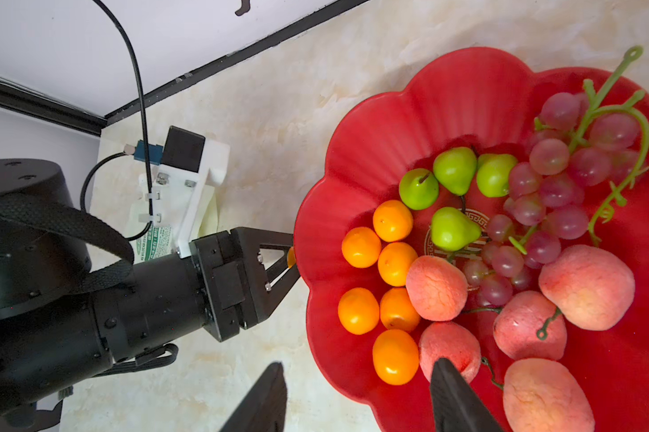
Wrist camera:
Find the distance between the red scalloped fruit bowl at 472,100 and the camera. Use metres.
Approximately 0.219 metres.

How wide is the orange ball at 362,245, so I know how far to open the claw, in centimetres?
I'd put it at 3.2 centimetres.

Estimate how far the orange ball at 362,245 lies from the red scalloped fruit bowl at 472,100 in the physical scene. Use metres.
Close to 0.132 metres.

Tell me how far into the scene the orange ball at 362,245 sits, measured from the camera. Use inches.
About 9.6 inches.

